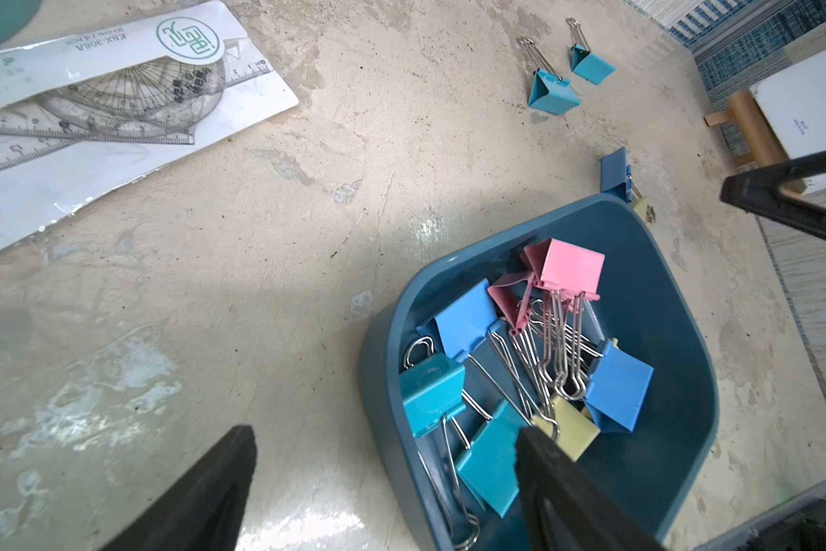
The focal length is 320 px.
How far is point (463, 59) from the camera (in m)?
0.290
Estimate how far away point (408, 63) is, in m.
0.258
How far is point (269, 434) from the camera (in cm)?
15.0
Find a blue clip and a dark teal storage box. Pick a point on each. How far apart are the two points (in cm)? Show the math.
Blue clip: pixel (621, 374), depth ≈ 21.6 cm
Dark teal storage box: pixel (643, 465), depth ≈ 19.6 cm
Offset in the image plane ≈ 4.6 cm
Depth offset = 21.6 − 19.6 = 2.0 cm
Distance = √(offset in the image plane² + depth offset²) = √(4.6² + 2.0²) = 5.0 cm
